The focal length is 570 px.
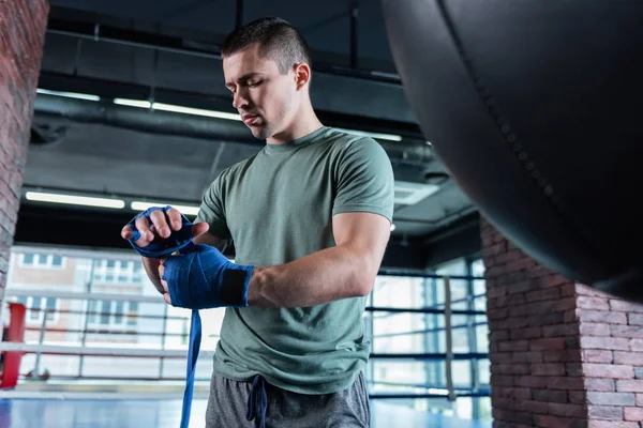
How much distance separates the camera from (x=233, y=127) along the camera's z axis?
4352 millimetres

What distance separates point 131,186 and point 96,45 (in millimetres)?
3199

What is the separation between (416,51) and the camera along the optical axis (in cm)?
49

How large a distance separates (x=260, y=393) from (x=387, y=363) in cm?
930

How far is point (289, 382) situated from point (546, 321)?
2526mm

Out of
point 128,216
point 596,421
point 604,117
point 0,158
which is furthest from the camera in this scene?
point 128,216

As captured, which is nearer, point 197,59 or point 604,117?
point 604,117

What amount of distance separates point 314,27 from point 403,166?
8.38ft

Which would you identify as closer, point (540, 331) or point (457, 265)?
point (540, 331)

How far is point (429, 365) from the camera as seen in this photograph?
27.2ft

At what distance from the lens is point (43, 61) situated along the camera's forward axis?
423cm

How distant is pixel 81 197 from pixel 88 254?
2.89m

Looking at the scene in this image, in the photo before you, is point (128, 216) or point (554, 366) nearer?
point (554, 366)

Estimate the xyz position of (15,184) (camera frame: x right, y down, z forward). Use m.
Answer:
(-1.37, -0.13, 2.56)

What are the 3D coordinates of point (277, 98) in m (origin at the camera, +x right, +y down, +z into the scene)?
(-0.08, -0.20, 1.00)

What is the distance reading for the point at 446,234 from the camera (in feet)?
27.0

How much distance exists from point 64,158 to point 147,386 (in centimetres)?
507

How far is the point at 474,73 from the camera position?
0.44 m

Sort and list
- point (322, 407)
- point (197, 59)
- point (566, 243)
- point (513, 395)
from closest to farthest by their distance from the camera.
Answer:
point (566, 243) → point (322, 407) → point (513, 395) → point (197, 59)

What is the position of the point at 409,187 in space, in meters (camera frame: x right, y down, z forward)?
(0.97, -0.29, 6.23)

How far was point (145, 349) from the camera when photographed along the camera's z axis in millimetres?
4582

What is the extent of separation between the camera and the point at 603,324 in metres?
2.84

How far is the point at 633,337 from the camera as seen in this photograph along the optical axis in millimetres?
2844
